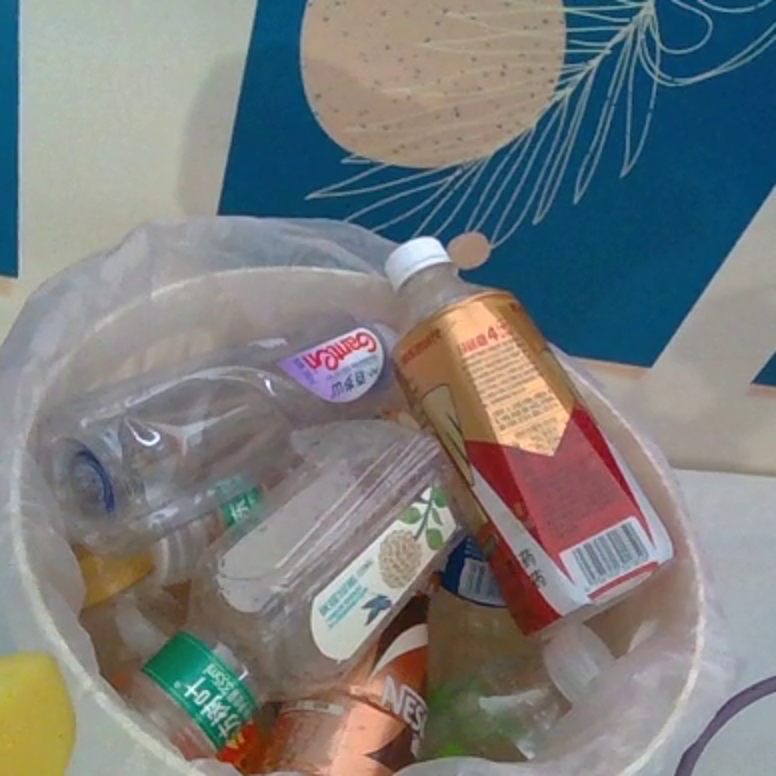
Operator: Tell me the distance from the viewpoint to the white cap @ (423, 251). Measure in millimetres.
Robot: Approximately 363 millimetres.
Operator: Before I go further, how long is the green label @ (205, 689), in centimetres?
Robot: 3.9 centimetres, roughly.
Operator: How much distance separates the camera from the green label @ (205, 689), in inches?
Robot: It's 10.4 inches away.
